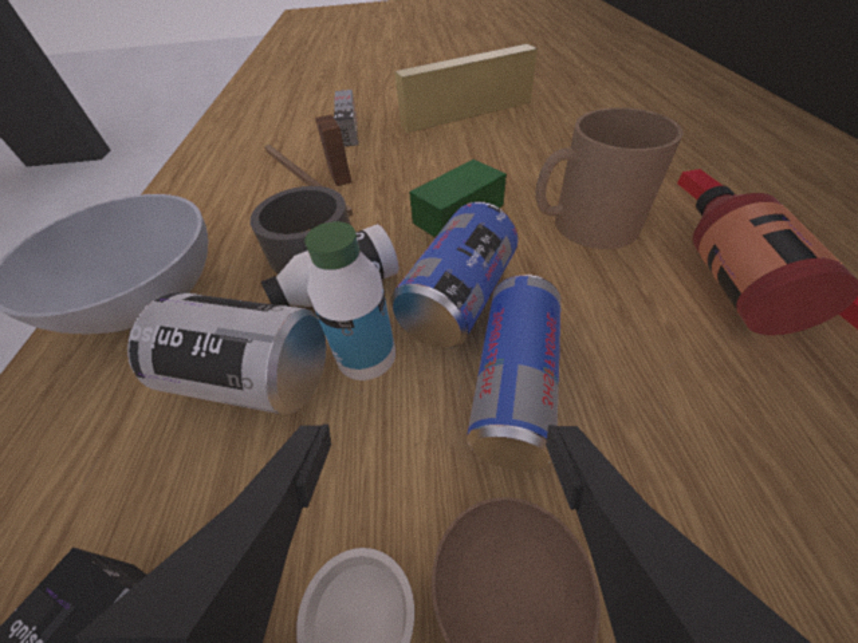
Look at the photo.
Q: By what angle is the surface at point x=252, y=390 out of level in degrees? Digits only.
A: 69
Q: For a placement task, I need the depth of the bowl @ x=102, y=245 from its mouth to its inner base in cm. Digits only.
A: 6.5
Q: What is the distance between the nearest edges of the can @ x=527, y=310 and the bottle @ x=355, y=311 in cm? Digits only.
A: 7.0
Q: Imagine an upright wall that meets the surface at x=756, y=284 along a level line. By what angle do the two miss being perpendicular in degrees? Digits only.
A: 69
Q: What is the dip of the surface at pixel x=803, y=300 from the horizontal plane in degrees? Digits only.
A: 90
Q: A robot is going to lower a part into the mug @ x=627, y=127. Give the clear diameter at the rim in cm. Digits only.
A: 8.1
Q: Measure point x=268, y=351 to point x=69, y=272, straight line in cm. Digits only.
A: 27.6
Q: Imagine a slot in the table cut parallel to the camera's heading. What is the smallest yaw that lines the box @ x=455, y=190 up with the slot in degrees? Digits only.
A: 52
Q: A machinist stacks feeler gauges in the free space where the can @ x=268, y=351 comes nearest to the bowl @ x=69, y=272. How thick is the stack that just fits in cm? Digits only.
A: 2.2
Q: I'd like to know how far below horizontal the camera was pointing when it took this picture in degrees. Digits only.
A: 49
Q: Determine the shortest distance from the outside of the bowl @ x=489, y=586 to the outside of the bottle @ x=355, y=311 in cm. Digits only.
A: 12.1
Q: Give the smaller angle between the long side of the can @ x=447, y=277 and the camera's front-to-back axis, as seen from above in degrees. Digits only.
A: 31
